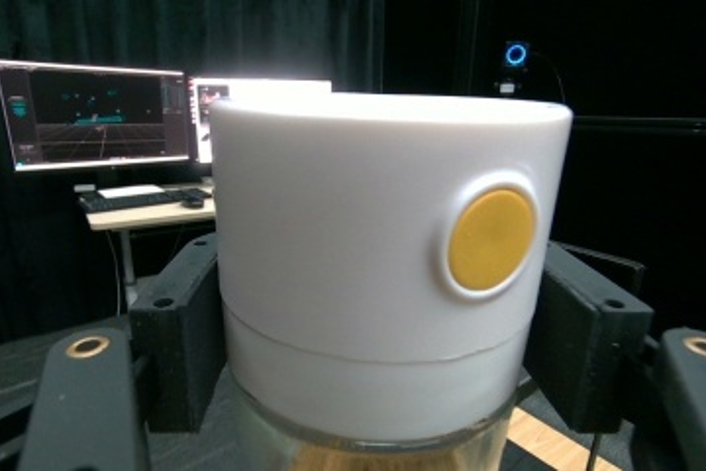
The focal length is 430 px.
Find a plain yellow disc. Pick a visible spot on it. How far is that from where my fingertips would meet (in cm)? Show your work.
Where the fingertips would meet: pixel (360, 264), depth: about 11.4 cm
Plain yellow disc: pixel (491, 238), depth: about 6.1 cm
Forward = object depth - fingertip depth = 6.1 - 11.4 = -5.3 cm
Right of the fingertips: about 1.5 cm
Down from the fingertips: about -0.7 cm
Straight-line distance = sqrt(forward^2 + right^2 + down^2) = sqrt((-5.3)^2 + 1.5^2 + (-0.7)^2) = 5.6 cm
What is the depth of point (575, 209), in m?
1.208
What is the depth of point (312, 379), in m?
0.069
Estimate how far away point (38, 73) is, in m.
1.419
